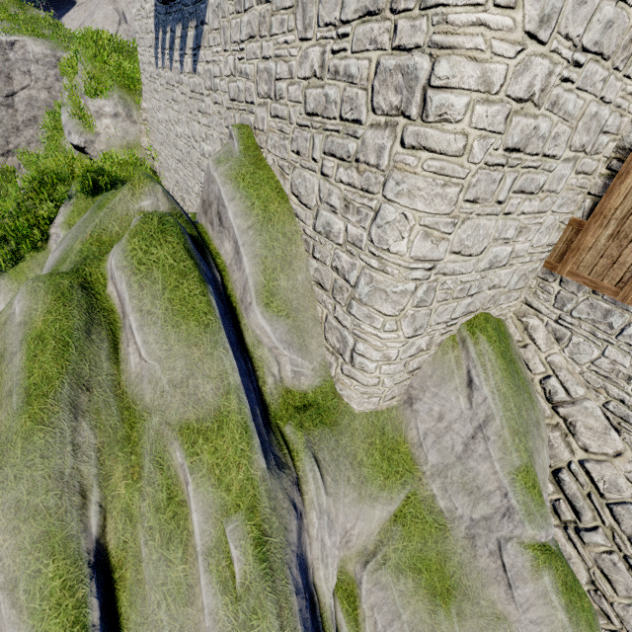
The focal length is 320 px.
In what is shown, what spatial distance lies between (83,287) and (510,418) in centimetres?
715

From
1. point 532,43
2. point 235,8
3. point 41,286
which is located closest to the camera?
point 532,43

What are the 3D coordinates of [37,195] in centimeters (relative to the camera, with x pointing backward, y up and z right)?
(-1420, 543, -1253)

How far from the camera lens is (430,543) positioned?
5.35m

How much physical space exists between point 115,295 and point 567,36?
6.48 m

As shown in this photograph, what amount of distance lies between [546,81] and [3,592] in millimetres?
7915

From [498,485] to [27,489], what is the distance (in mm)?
6439

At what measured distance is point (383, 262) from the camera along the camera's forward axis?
434cm

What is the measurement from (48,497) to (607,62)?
8258mm

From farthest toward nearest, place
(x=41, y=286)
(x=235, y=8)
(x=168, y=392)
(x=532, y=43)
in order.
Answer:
(x=235, y=8), (x=41, y=286), (x=168, y=392), (x=532, y=43)

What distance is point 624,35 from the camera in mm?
3695

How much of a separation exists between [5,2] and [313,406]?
42.9 meters

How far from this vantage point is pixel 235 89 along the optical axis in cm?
706

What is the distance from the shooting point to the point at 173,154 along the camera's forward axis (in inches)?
527

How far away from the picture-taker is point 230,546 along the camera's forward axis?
3783mm

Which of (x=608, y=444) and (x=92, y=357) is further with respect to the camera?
(x=608, y=444)

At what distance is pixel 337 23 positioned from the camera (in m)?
4.12

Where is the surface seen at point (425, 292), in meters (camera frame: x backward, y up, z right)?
(-4.50, 0.33, 1.55)

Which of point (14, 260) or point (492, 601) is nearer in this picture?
point (492, 601)

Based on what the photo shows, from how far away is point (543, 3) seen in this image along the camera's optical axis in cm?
284

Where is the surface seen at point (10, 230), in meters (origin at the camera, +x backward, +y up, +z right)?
(-14.01, 3.79, -13.55)

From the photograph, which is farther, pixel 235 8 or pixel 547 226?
pixel 235 8

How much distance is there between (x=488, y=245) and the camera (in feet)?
15.4
